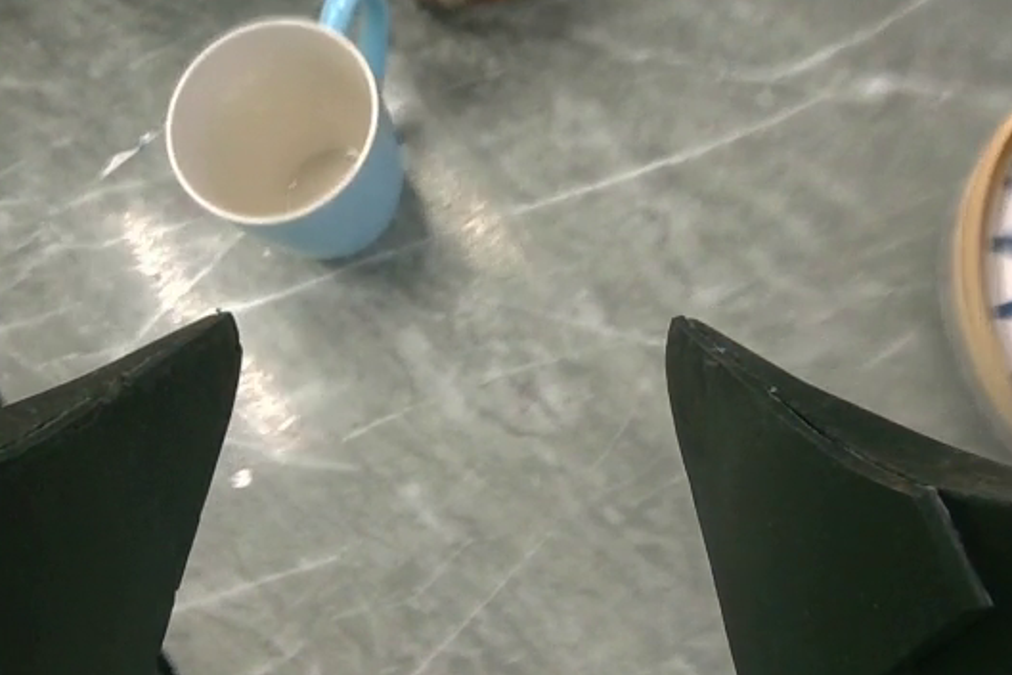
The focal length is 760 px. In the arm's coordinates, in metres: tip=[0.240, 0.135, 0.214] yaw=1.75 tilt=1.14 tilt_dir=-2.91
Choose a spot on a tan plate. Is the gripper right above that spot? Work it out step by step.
Tan plate: pixel (990, 366)
Spot straight below the gripper: (515, 399)
Error right in the image: about 0.184 m
Error up in the image: about 0.008 m
Image right, in the arm's axes = (cos(yaw), sin(yaw)) = (cos(1.75), sin(1.75)) = (-0.178, 0.984)
Image up, in the arm's axes = (-sin(yaw), cos(yaw)) = (-0.984, -0.178)
Move = error right * image right + error up * image up = 0.184 * (-0.178, 0.984) + 0.008 * (-0.984, -0.178) = (-0.041, 0.180) m
Target = tip + move = (0.240, 0.135) + (-0.041, 0.180) = (0.199, 0.315) m
Distance to move = sqrt((-0.041)^2 + 0.180^2) = 0.185 m
Lined up (within 0.02 m)? 0.185 >= 0.02, so no
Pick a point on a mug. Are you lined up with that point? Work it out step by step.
Mug: pixel (280, 136)
Spot straight below the gripper: (515, 399)
Error right in the image: about -0.103 m
Error up in the image: about 0.114 m
Image right, in the arm's axes = (cos(yaw), sin(yaw)) = (cos(1.75), sin(1.75)) = (-0.178, 0.984)
Image up, in the arm's axes = (-sin(yaw), cos(yaw)) = (-0.984, -0.178)
Move = error right * image right + error up * image up = -0.103 * (-0.178, 0.984) + 0.114 * (-0.984, -0.178) = (-0.094, -0.122) m
Target = tip + move = (0.240, 0.135) + (-0.094, -0.122) = (0.146, 0.013) m
Distance to move = sqrt((-0.094)^2 + (-0.122)^2) = 0.154 m
Lined up (within 0.02 m)? 0.154 >= 0.02, so no
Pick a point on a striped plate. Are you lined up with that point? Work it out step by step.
Striped plate: pixel (1011, 270)
Spot straight below the gripper: (515, 399)
Error right in the image: about 0.198 m
Error up in the image: about 0.045 m
Image right, in the arm's axes = (cos(yaw), sin(yaw)) = (cos(1.75), sin(1.75)) = (-0.178, 0.984)
Image up, in the arm's axes = (-sin(yaw), cos(yaw)) = (-0.984, -0.178)
Move = error right * image right + error up * image up = 0.198 * (-0.178, 0.984) + 0.045 * (-0.984, -0.178) = (-0.080, 0.187) m
Target = tip + move = (0.240, 0.135) + (-0.080, 0.187) = (0.160, 0.322) m
Distance to move = sqrt((-0.080)^2 + 0.187^2) = 0.203 m
Lined up (within 0.02 m)? 0.203 >= 0.02, so no
